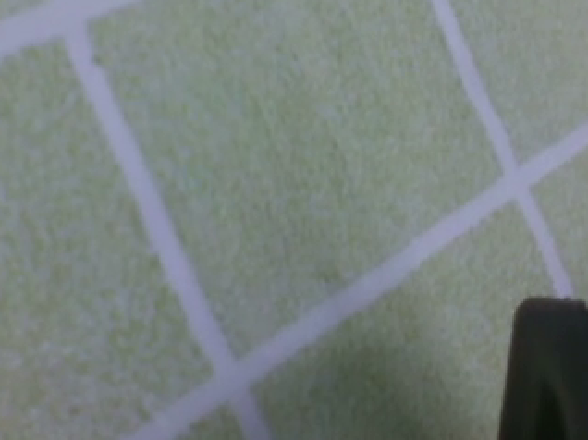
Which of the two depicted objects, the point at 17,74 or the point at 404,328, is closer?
the point at 17,74

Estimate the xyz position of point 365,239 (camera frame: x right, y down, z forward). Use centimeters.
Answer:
(0.8, 0.2, 12.3)

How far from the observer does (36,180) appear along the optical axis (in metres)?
0.100

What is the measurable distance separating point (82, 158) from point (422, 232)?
0.043 meters

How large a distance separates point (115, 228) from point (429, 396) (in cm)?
4.3

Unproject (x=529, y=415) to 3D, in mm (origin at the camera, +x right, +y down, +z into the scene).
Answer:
(22, 18, 109)

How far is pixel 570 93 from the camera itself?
146 millimetres

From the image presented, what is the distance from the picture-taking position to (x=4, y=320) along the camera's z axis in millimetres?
98

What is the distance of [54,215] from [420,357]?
1.84 inches

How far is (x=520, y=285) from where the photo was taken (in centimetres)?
13.8

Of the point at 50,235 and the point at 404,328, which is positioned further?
the point at 404,328

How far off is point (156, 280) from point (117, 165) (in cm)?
1.2

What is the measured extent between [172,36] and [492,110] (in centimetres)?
4.5

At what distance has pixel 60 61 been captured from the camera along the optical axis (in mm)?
103

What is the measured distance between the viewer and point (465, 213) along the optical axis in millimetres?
133

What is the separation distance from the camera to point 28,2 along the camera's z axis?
101mm

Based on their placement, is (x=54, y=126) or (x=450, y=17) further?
(x=450, y=17)

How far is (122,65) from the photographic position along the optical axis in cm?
10.7

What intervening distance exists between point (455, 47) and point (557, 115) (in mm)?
18

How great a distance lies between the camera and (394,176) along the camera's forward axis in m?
0.127

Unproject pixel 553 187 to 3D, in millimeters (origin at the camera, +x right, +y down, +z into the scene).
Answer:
(32, -4, 143)
